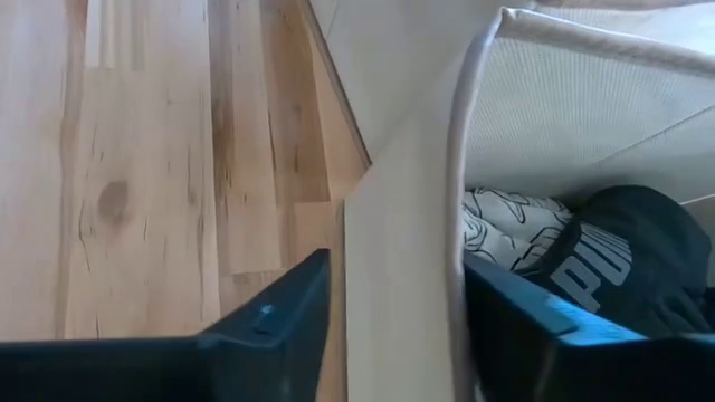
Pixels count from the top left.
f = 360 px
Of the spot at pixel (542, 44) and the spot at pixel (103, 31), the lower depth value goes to the spot at pixel (542, 44).
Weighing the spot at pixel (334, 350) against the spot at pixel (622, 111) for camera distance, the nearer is the spot at pixel (622, 111).
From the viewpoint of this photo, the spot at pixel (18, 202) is 231 mm away.
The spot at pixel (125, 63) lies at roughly 279 mm from the camera.
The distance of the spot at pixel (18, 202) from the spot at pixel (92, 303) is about 81 mm.
